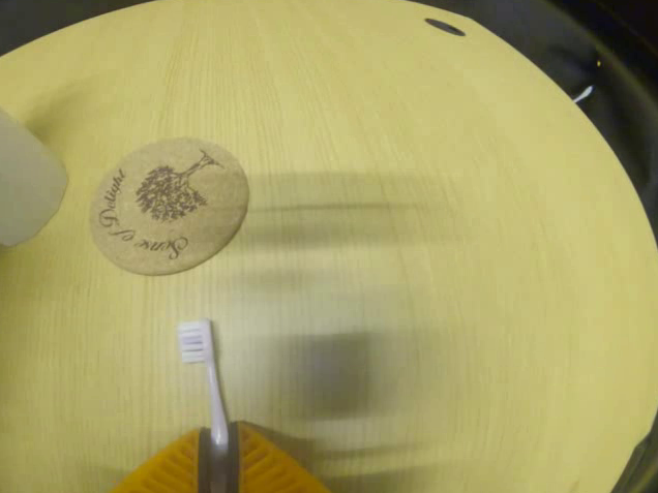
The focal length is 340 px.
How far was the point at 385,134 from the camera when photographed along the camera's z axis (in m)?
0.225

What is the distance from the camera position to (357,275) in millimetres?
179

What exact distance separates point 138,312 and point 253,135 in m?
0.149

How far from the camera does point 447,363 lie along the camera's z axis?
16.7 centimetres

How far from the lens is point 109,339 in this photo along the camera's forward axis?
0.148 metres

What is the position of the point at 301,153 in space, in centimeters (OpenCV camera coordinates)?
(-1.3, -6.7, 21.2)

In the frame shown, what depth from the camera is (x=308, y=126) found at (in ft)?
0.737

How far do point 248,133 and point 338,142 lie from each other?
0.195 ft

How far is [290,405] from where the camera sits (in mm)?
146

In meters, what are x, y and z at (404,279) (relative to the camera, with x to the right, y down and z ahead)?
(0.041, 0.018, 0.181)

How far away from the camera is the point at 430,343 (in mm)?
169

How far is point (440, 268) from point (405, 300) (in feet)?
0.104

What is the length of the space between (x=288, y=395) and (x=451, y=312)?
0.330 ft

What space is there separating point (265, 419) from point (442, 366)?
9.8cm

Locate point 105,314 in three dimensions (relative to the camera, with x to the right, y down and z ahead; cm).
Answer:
(-12.1, 3.9, 15.3)

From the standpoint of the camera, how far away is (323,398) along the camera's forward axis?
15.0 cm

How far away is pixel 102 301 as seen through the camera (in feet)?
0.513

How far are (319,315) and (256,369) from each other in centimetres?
4.3
